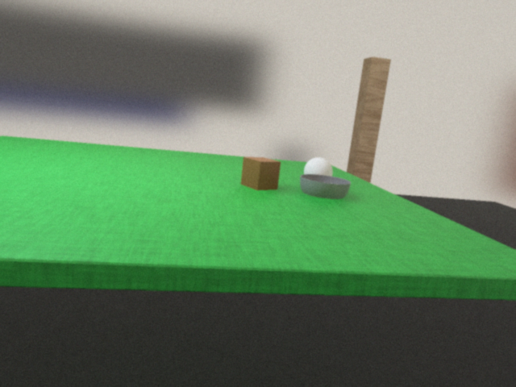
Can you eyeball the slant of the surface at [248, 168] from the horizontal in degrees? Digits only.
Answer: 90
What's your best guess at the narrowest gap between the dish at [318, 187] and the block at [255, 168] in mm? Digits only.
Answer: 46
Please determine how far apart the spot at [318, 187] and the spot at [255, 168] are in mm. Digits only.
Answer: 136
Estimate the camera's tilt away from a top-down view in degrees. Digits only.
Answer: 78
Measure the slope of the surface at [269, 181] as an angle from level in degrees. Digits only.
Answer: 90
